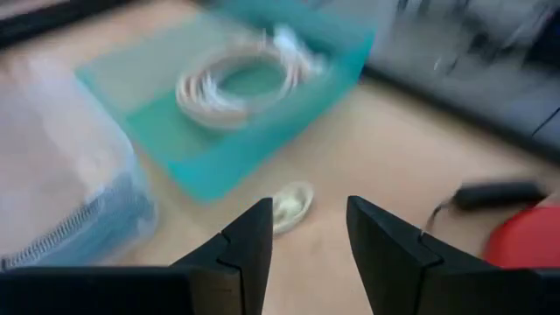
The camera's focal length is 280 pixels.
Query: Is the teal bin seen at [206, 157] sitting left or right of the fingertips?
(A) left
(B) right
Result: A
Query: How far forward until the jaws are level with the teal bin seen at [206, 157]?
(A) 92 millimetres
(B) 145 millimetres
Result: A
